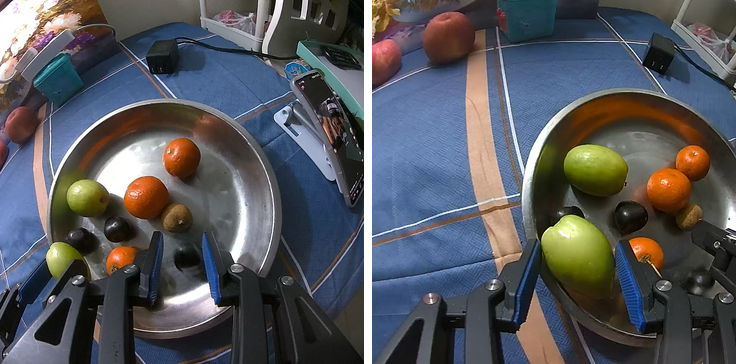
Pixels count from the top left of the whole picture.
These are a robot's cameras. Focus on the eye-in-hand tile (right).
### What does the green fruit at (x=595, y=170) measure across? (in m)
around 0.049 metres

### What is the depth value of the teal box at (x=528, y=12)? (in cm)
around 21.6 centimetres

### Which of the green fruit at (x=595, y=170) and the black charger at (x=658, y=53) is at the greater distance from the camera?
the black charger

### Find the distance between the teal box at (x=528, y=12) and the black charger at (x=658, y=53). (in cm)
around 18.9 centimetres

